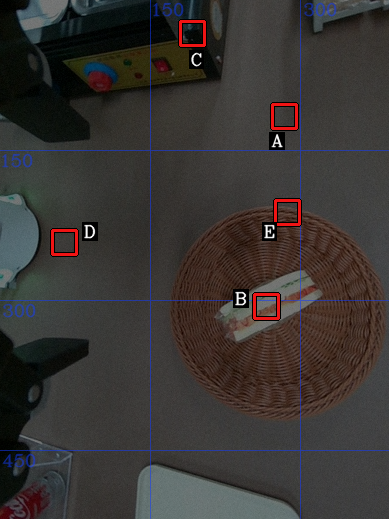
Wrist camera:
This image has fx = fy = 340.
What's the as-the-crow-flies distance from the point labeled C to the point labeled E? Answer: 29.0 cm
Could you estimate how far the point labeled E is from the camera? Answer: 46.9 cm
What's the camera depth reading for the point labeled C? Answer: 48.4 cm
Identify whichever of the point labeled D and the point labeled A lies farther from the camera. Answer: the point labeled D
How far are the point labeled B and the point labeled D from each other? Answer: 44.2 cm
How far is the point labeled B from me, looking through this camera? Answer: 42.5 cm
